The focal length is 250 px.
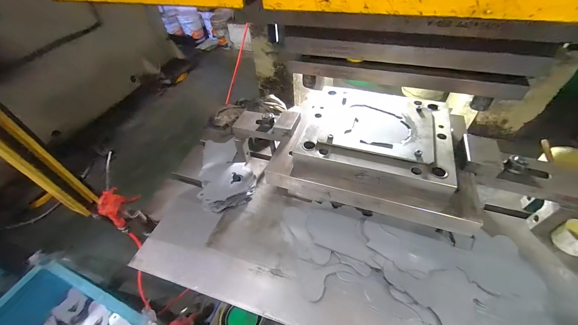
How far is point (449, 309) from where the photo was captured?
464 mm

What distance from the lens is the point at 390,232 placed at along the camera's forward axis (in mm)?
556

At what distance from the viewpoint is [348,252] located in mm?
539

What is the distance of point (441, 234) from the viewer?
0.56 meters

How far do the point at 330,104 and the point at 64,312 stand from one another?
154.5cm

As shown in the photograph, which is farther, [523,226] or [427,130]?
[523,226]

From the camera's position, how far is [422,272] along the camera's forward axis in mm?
500

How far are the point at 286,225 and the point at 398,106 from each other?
0.41 m

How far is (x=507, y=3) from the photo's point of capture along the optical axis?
0.19m

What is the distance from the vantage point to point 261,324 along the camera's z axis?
0.55 meters

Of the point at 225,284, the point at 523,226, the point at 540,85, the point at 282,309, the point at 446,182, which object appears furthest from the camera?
the point at 540,85

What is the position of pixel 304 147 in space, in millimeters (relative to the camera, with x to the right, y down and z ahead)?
(34, -33, 540)

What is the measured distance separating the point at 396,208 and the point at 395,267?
0.12 metres

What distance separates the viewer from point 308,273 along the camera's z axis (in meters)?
0.53

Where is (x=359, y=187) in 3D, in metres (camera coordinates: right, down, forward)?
(0.146, 0.051, 0.510)

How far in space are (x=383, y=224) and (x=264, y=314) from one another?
1.076 feet

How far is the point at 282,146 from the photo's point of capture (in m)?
0.61

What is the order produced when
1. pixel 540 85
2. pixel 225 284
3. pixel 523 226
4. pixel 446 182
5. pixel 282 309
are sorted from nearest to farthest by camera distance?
pixel 446 182
pixel 282 309
pixel 225 284
pixel 523 226
pixel 540 85

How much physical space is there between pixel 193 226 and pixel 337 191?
1.266 ft

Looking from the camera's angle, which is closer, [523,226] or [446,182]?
[446,182]

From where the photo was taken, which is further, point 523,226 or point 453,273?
point 523,226

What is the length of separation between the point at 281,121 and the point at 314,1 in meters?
0.42

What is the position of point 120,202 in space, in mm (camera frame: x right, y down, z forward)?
(-453, 108, 660)
